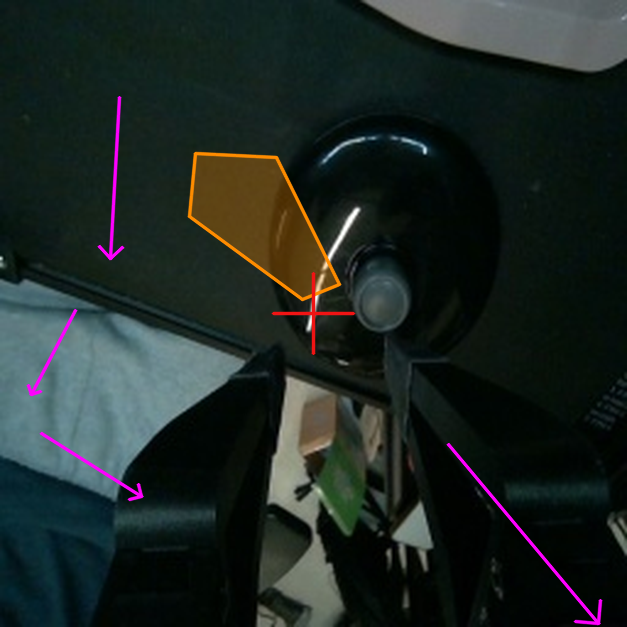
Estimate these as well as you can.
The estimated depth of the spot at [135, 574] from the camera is 6.8 centimetres.
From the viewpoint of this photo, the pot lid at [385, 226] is 18.4 centimetres away.
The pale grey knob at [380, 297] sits 18.4 centimetres from the camera.
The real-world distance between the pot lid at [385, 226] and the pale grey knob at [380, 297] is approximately 2.6 centimetres.
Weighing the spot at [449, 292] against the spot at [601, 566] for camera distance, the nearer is the spot at [601, 566].
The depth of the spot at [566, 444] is 7.5 centimetres.
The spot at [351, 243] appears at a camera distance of 19.0 centimetres.
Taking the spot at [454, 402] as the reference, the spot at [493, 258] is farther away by 9.9 centimetres.
